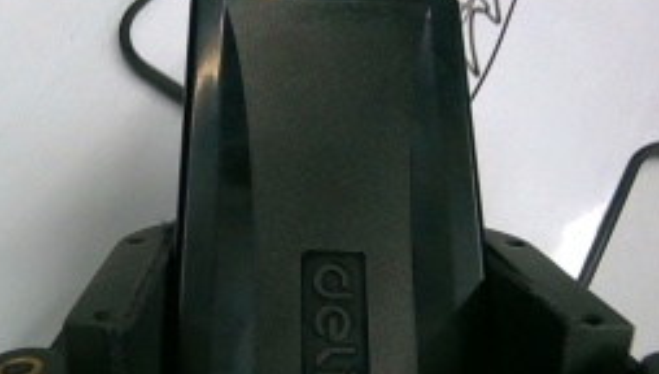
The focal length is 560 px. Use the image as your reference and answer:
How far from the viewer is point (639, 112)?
0.198 m

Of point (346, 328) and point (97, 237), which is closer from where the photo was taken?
point (346, 328)

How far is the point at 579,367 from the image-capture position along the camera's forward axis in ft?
0.217

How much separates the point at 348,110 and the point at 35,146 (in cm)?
11.1

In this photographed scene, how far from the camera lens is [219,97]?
85 mm

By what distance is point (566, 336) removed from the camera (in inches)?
2.59

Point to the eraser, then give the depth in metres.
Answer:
(323, 242), 0.080 metres

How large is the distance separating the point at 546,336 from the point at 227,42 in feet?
0.202

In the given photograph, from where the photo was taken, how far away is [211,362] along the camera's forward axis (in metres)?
0.072

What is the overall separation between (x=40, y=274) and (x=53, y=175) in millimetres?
29

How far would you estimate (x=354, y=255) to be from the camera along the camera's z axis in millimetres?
80

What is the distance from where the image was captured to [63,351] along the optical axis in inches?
2.44

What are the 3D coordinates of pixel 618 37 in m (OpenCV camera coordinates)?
(0.100, -0.052, 0.212)

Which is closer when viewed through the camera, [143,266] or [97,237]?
[143,266]

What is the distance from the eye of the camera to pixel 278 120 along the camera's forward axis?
85 millimetres

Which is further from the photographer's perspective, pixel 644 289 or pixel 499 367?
pixel 644 289

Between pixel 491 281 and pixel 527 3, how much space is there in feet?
0.518

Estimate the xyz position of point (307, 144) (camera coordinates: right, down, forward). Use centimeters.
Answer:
(-0.4, -0.6, 8.4)
